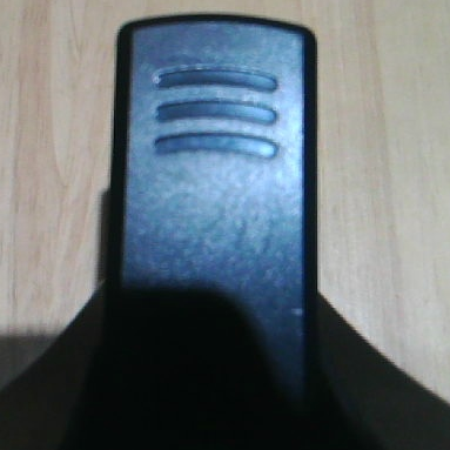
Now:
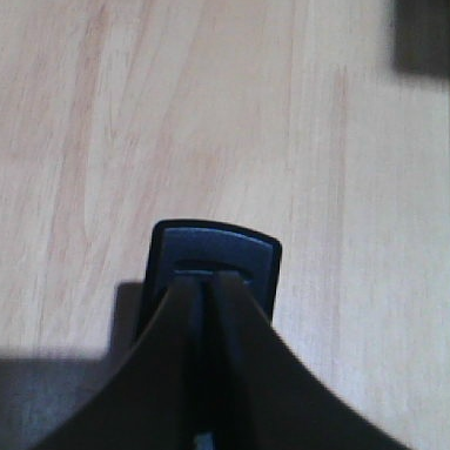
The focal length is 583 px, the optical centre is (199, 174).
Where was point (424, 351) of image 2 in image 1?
out of view
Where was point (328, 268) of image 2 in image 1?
[374, 180]
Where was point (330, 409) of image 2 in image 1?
on the gripper
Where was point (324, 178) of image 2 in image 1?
[354, 70]
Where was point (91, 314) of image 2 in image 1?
[78, 272]
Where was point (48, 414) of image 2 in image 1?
hidden
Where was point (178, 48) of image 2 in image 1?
out of view
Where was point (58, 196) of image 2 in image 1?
[18, 131]
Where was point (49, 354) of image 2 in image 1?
[30, 329]
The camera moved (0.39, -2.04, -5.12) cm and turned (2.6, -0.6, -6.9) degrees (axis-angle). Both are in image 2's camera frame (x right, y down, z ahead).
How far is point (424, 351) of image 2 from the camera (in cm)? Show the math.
In image 1: out of view, so can't triangulate
Depth ≈ 21.9 cm
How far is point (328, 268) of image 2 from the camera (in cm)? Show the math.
In image 1: (374, 180)
Lens distortion: small
With the camera's turn undone = (374, 180) rotated by (-2.6, 0.6, 6.9) degrees = (377, 228)
Shift in x = 377 - 328 = 49 px
Pixels from centre = 377 - 199 = 178 px
Depth = (focal length * move right - pixels from centre * move ahead) / shift = (583 * 0.39 - 178 * (-5.12)) / 49 = (227.37 - (-911.36)) / 49 = 1138.73 / 49 = 23.2 cm
